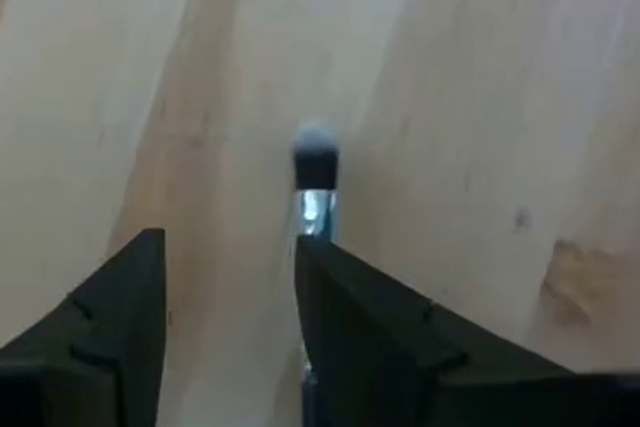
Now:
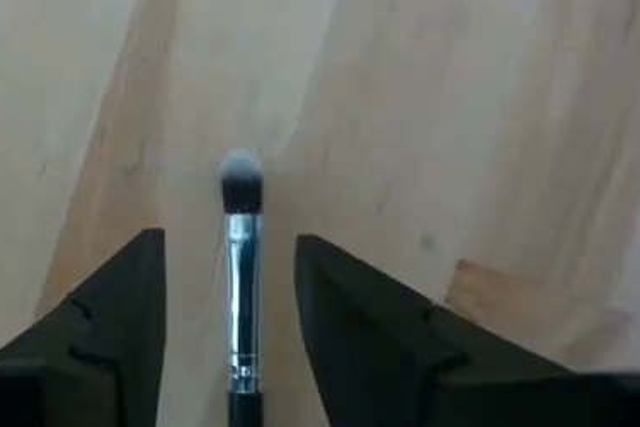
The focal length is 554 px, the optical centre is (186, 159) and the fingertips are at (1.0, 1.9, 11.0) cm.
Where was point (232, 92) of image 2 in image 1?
[303, 60]
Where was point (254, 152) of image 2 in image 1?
[327, 124]
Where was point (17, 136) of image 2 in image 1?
[74, 108]
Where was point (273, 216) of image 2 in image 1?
[348, 190]
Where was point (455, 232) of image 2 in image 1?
[553, 211]
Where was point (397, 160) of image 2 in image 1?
[486, 131]
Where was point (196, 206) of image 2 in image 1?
[266, 178]
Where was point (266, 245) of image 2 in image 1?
[342, 221]
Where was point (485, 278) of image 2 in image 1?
[591, 260]
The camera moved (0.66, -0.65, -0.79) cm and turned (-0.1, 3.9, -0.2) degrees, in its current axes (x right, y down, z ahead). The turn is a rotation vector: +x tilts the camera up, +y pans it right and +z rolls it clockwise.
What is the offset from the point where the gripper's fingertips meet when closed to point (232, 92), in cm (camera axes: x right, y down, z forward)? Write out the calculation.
In image 1: (303, 60)
Lens distortion: small
Corrected for the turn = (303, 60) rotated by (0.1, -3.9, 0.2) degrees = (264, 61)
Parallax in x = 264 − 232 = 32 px
Pixels from centre = 264 − 186 = 78 px
Depth = (focal length × move right − pixels from centre × move ahead) / parallax = (554 × 0.66 − 78 × (-0.79)) / 32 = (365.64 − (-61.62)) / 32 = 427.26 / 32 = 13.4 cm
Right of the camera = (x − centre x) × depth / focal length = (232 − 186) × 13.4 / 554 = 1.1 cm
Down from the camera = (y − centre y) × depth / focal length = (92 − 159) × 13.4 / 554 = -1.6 cm
Offset = (right, down, depth) − fingertips = (1.1, -1.6, 13.4) − (1.0, 1.9, 11.0) = (0.1, -3.5, 2.4) cm
Would the fingertips close on that exact spot? no
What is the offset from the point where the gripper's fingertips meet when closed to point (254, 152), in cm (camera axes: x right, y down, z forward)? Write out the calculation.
In image 1: (327, 124)
Lens distortion: small
Corrected for the turn = (327, 124) rotated by (0.1, -3.9, 0.2) degrees = (288, 124)
Parallax in x = 288 − 254 = 34 px
Pixels from centre = 288 − 186 = 102 px
Depth = (focal length × move right − pixels from centre × move ahead) / parallax = (554 × 0.66 − 102 × (-0.79)) / 34 = (365.64 − (-80.58)) / 34 = 446.22 / 34 = 13.1 cm
Right of the camera = (x − centre x) × depth / focal length = (254 − 186) × 13.1 / 554 = 1.6 cm
Down from the camera = (y − centre y) × depth / focal length = (152 − 159) × 13.1 / 554 = -0.2 cm
Offset = (right, down, depth) − fingertips = (1.6, -0.2, 13.1) − (1.0, 1.9, 11.0) = (0.6, -2.1, 2.1) cm
Would the fingertips close on that exact spot? no
